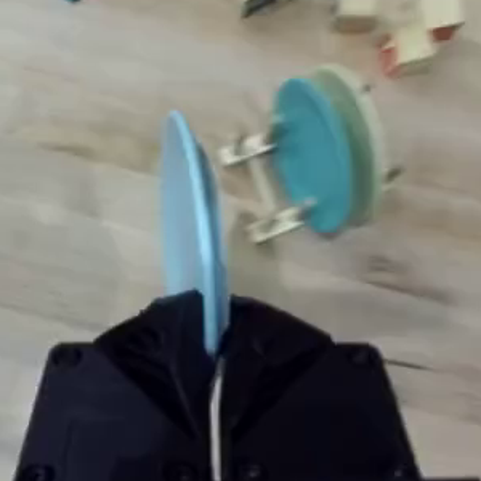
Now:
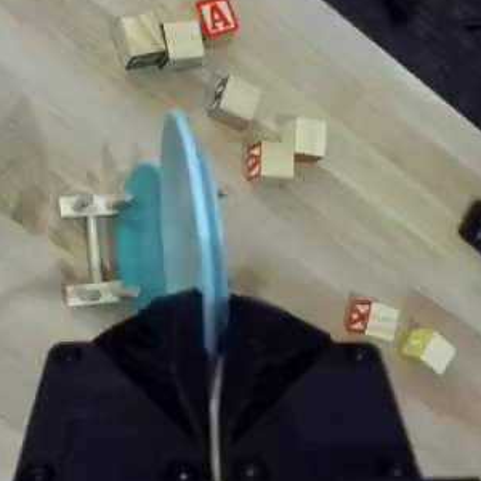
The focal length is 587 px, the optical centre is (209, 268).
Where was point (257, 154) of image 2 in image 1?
[390, 47]
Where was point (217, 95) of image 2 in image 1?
[333, 7]
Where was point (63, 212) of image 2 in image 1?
[224, 162]
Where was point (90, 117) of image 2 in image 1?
[224, 72]
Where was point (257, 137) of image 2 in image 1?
[386, 31]
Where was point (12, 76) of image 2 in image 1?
[149, 62]
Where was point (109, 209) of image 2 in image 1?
[264, 145]
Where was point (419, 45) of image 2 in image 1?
out of view
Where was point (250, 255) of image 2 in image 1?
[415, 148]
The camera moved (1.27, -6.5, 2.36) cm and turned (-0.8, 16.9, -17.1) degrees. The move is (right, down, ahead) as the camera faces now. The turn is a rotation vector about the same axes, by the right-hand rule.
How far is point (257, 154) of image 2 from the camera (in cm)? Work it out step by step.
In image 1: (390, 47)
Lens distortion: small
With the camera's turn undone = (390, 47) rotated by (0.8, -16.9, 17.1) degrees = (268, 86)
Parallax in y = 86 - 154 = -68 px
Pixels from centre = 86 - 268 = -182 px
Depth = (focal length * move down - pixels from centre * move ahead) / parallax = (587 * (-6.5) - (-182) * 2.36) / (-68) = (-3815.5 - (-429.52)) / (-68) = -3385.98 / (-68) = 49.8 cm
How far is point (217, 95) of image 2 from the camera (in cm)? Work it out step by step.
In image 1: (333, 7)
Lens distortion: small
With the camera's turn undone = (333, 7) rotated by (0.8, -16.9, 17.1) degrees = (231, 28)
Parallax in y = 28 - 95 = -67 px
Pixels from centre = 28 - 268 = -240 px
Depth = (focal length * move down - pixels from centre * move ahead) / parallax = (587 * (-6.5) - (-240) * 2.36) / (-67) = (-3815.5 - (-566.4)) / (-67) = -3249.1 / (-67) = 48.5 cm
